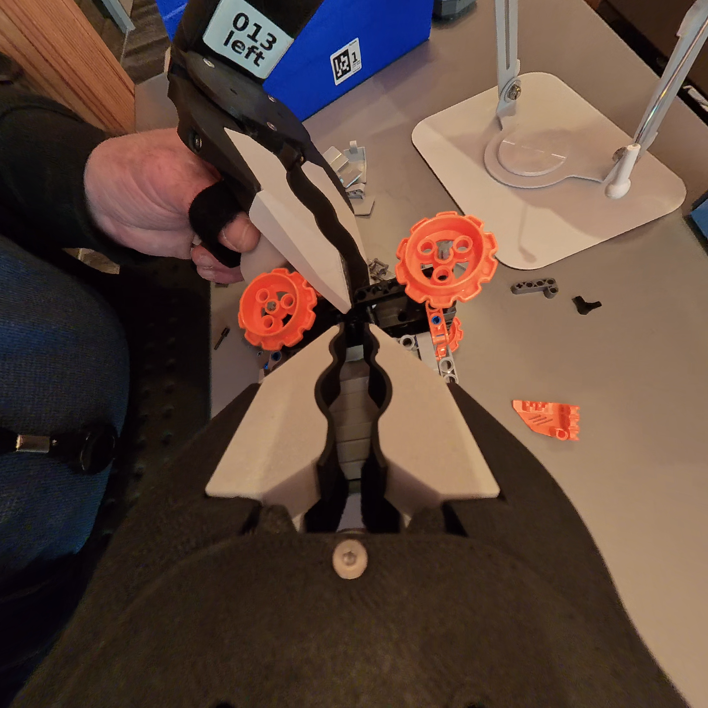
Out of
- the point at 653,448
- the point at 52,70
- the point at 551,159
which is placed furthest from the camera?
the point at 52,70

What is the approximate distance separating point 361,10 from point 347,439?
1.484 feet

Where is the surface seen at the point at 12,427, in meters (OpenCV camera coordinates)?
(-0.206, 0.044, 0.179)

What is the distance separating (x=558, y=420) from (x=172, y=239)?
11.78 inches

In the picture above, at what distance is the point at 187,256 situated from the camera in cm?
22.5

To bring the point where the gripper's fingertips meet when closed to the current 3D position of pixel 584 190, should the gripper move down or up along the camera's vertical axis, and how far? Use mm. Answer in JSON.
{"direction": "up", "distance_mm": 133}

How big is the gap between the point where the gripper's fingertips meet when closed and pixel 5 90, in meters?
0.267

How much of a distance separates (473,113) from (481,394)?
12.34 inches

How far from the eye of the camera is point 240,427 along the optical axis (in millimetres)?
78

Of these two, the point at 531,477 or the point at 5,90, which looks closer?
the point at 531,477

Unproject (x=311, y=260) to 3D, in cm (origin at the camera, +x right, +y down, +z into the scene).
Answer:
(-2.0, -4.3, 13.7)

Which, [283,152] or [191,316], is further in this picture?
[191,316]

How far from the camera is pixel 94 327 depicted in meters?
0.240

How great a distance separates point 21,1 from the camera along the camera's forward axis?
0.413m

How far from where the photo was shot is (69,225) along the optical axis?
0.657 ft

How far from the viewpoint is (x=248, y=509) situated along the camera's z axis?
0.060 m

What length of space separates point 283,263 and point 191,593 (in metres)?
0.136

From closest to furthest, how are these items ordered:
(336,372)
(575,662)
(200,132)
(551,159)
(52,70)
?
(575,662) < (336,372) < (200,132) < (551,159) < (52,70)

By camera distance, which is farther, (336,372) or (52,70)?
(52,70)

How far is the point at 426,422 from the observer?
81 mm

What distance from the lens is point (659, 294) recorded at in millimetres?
230

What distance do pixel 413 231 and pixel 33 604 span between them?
1.058ft

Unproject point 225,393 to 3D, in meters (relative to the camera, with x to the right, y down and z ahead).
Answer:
(-0.117, 0.036, 0.270)

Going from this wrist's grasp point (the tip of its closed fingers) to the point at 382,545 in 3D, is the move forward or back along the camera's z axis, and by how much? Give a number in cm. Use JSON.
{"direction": "back", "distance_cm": 10.1}

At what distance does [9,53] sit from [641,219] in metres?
0.826

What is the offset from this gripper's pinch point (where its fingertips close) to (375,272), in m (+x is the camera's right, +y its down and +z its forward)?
(0.020, -0.062, 0.128)

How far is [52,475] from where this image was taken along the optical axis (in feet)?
0.646
